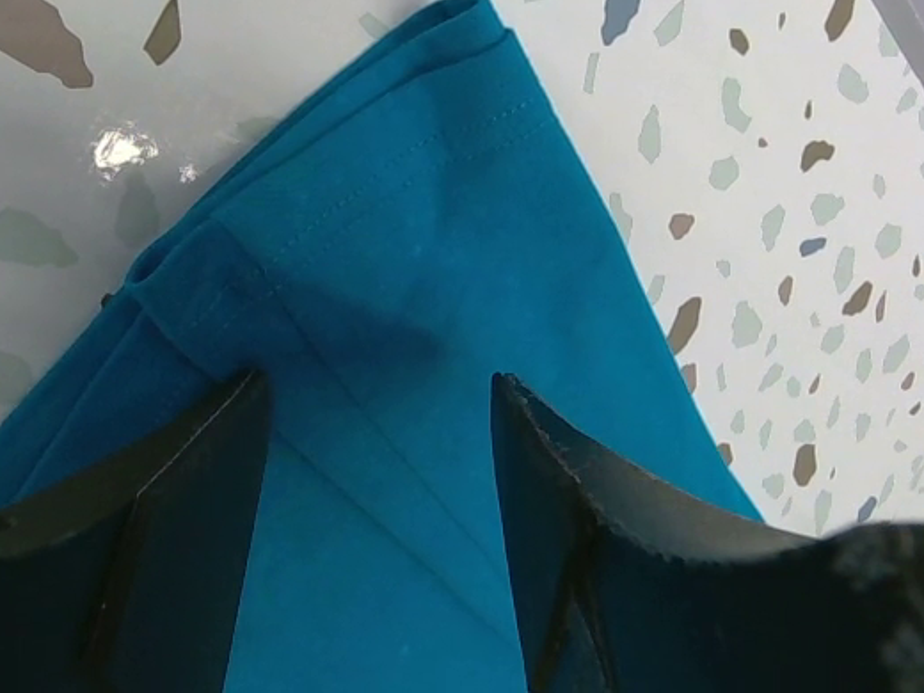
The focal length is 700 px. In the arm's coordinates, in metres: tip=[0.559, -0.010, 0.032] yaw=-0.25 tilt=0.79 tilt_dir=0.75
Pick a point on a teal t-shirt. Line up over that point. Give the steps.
Teal t-shirt: pixel (404, 214)
Going straight down, the gripper lands at: (350, 367)
Gap right in the picture ~ 0.014 m
Gap up in the picture ~ 0.035 m
Picture right, in the arm's axes = (cos(yaw), sin(yaw)) = (cos(-0.25), sin(-0.25)) = (0.969, -0.247)
Picture up, in the arm's axes = (-sin(yaw), cos(yaw)) = (0.247, 0.969)
Move = gap right * picture right + gap up * picture up = 0.014 * (0.969, -0.247) + 0.035 * (0.247, 0.969) = (0.022, 0.030) m
Target = tip + move = (0.559, -0.010) + (0.022, 0.030) = (0.581, 0.020) m
Length of the move = sqrt(0.022**2 + 0.030**2) = 0.037 m
Already lined up (within 0.02 m)? 0.037 >= 0.02, so no
